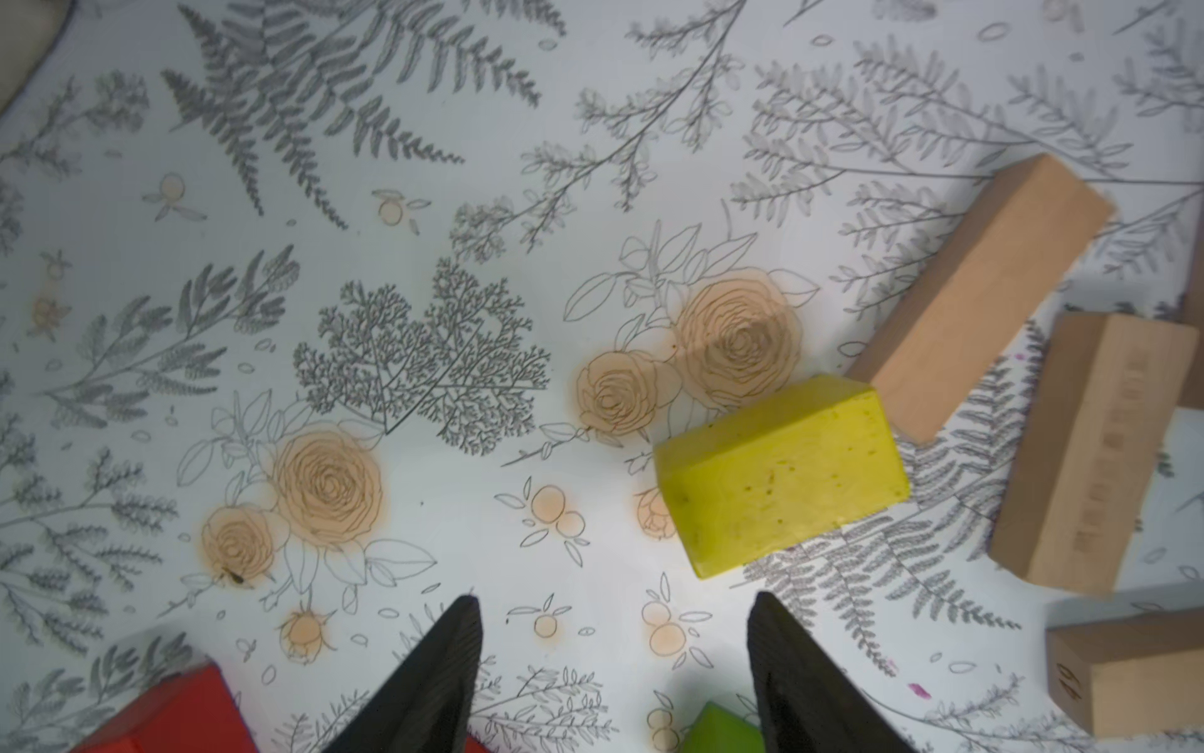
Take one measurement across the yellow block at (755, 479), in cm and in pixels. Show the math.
True size ≈ 5.9 cm
Edges: (670, 513), (888, 426)
Apparent size = √((888 - 670)² + (513 - 426)²) = 235 px
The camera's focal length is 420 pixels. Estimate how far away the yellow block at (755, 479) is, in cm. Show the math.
Depth = focal length × true size / apparent size = 420 × 5.9 / 235 = 10.5 cm
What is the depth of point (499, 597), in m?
0.149
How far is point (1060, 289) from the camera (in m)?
0.128
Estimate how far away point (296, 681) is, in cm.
15.9
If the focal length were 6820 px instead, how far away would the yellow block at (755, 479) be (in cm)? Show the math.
Depth = focal length × true size / apparent size = 6820 × 5.9 / 235 = 171.2 cm
